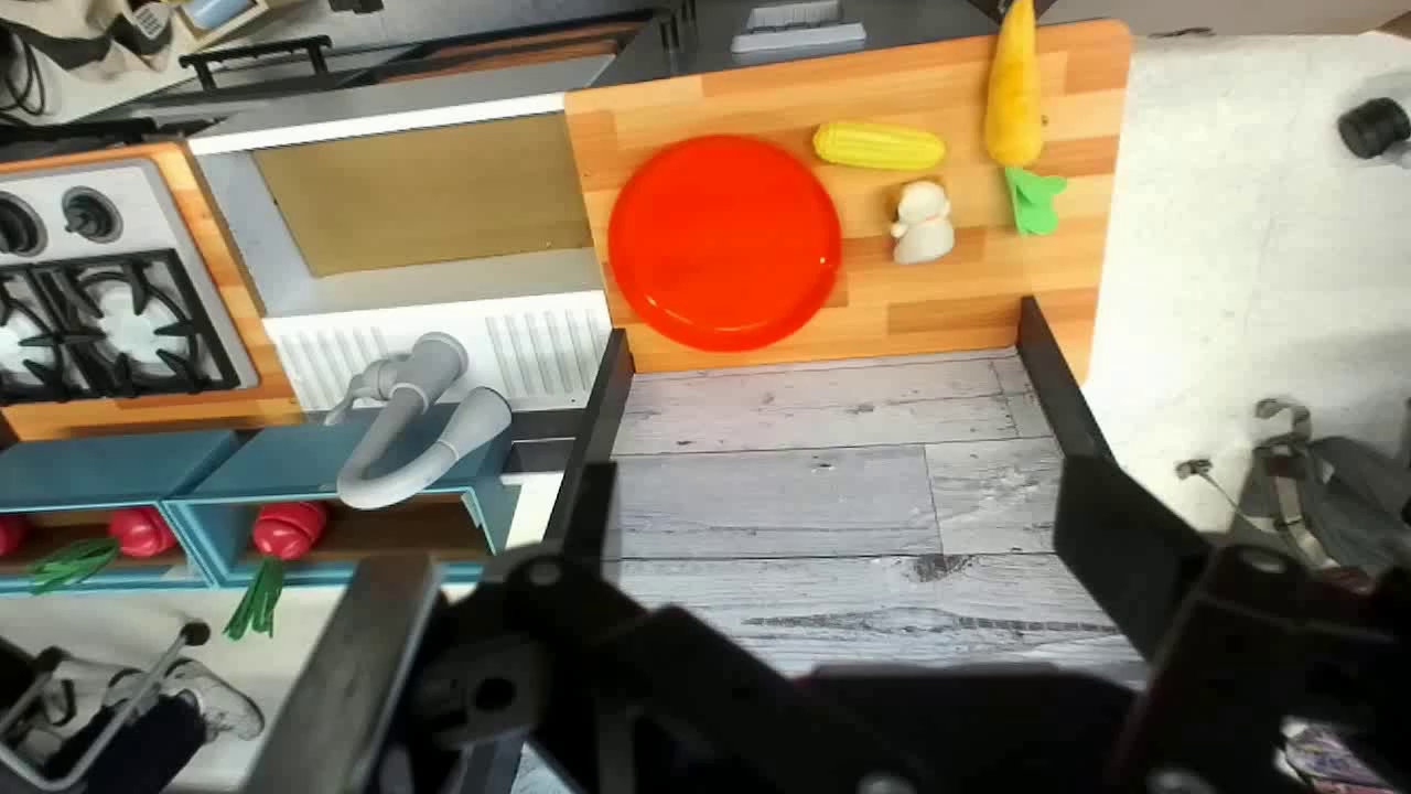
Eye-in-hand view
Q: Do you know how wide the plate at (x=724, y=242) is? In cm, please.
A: 18.4 cm
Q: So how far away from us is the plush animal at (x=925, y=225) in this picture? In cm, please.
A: 59.6 cm
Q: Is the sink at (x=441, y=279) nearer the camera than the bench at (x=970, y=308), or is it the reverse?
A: the bench
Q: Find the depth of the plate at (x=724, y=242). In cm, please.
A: 65.0 cm
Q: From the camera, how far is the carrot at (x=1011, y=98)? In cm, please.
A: 53.8 cm
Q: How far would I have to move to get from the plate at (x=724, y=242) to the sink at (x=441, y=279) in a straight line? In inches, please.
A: 10.9 in
